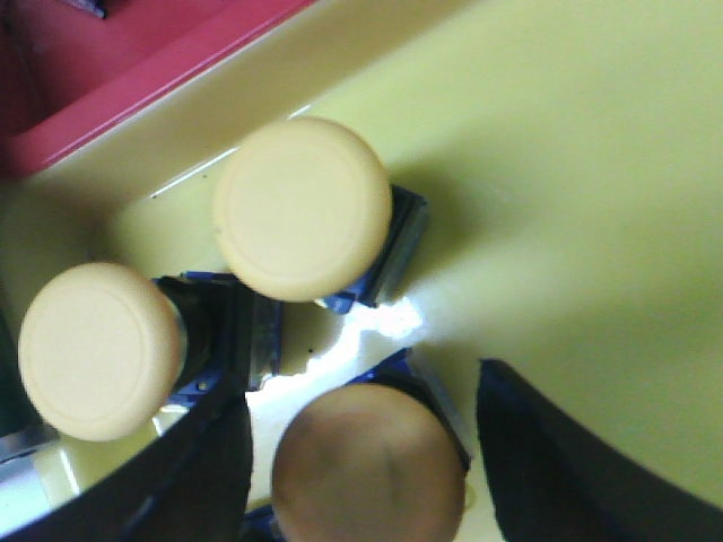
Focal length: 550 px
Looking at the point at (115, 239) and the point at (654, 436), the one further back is the point at (115, 239).
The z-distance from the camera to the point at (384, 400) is 105 millimeters.
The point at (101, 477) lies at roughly 181 millimeters from the camera.
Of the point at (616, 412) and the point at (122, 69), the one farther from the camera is the point at (122, 69).
